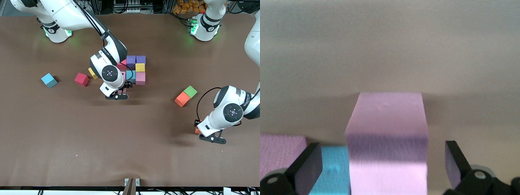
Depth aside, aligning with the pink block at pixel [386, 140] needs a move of 0.3 centimeters to the right and 1.1 centimeters up.
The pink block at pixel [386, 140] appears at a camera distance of 14.6 centimeters.
